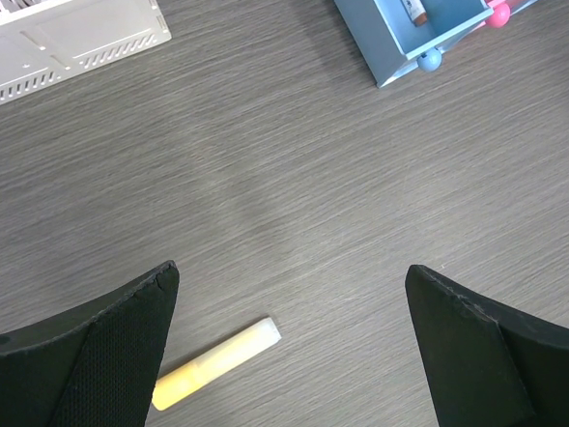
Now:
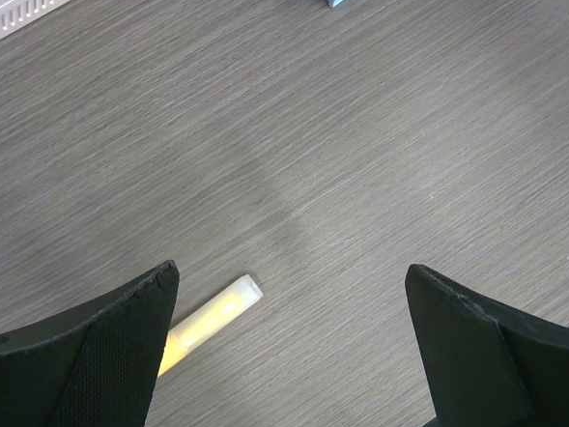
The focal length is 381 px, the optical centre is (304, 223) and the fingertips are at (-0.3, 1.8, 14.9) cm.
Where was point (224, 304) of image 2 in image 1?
[245, 340]
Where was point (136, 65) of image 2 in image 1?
[197, 113]
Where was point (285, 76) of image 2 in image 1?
[329, 142]
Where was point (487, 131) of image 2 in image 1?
[498, 215]
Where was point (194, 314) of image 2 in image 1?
[217, 347]
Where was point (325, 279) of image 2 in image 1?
[338, 329]
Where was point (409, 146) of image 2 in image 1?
[429, 219]
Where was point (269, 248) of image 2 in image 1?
[292, 295]
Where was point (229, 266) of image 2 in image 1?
[253, 307]
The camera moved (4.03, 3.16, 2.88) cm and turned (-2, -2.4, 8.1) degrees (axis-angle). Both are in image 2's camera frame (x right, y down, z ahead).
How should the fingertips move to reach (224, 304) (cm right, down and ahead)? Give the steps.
In image 1: (245, 340)
Lens distortion: small
Without the rotation = (245, 340) rotated by (2, 2.4, -8.1) degrees = (278, 331)
Shift in x = 278 − 224 = 54 px
Pixels from centre = 278 − 304 = -26 px
Depth = (focal length × move right − pixels from centre × move ahead) ÷ shift = (381 × 4.03 − (-26) × 2.88) ÷ 54 = (1535.43 − (-74.88)) ÷ 54 = 1610.31 ÷ 54 = 29.8 cm
Right of the camera = (x − centre x) × depth ÷ focal length = (224 − 304) × 29.8 ÷ 381 = -6.3 cm
Down from the camera = (y − centre y) × depth ÷ focal length = (304 − 223) × 29.8 ÷ 381 = 6.3 cm
Offset = (right, down, depth) − fingertips = (-6.3, 6.3, 29.8) − (-0.3, 1.8, 14.9) = (-6.0, 4.5, 14.9) cm
If I closed now, would that point be between the fingertips? no
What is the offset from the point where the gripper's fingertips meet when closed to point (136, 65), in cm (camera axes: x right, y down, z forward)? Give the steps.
In image 1: (197, 113)
Lens distortion: small
Without the rotation = (197, 113) rotated by (2, 2.4, -8.1) degrees = (198, 115)
Shift in x = 198 − 136 = 62 px
Pixels from centre = 198 − 304 = -106 px
Depth = (focal length × move right − pixels from centre × move ahead) ÷ shift = (381 × 4.03 − (-106) × 2.88) ÷ 62 = (1535.43 − (-305.28)) ÷ 62 = 1840.71 ÷ 62 = 29.7 cm
Right of the camera ≈ -13.2 cm
Down from the camera ≈ -12.5 cm
Offset = (right, down, depth) − fingertips = (-13.2, -12.5, 29.7) − (-0.3, 1.8, 14.9) = (-12.9, -14.3, 14.8) cm
If I closed now, would that point be between the fingertips? no
